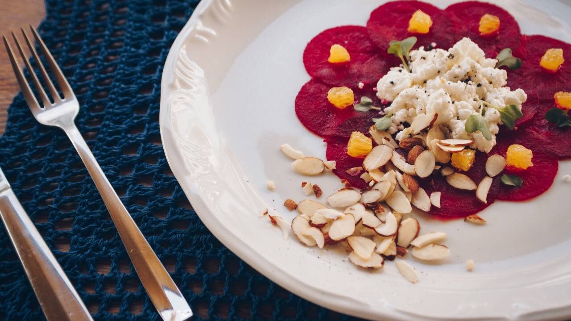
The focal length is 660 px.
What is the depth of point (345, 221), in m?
0.302
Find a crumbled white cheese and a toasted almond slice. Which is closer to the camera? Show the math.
Crumbled white cheese: at (448, 91), depth: about 33.1 cm
Toasted almond slice: at (431, 252), depth: about 29.6 cm
Compare the depths: 29.6 < 33.1
Answer: toasted almond slice
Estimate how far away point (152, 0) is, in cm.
41.9
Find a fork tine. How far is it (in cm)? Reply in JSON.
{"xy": [32, 73], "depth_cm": 37.2}
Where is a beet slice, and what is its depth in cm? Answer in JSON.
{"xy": [351, 69], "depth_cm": 37.0}
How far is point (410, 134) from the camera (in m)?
0.333
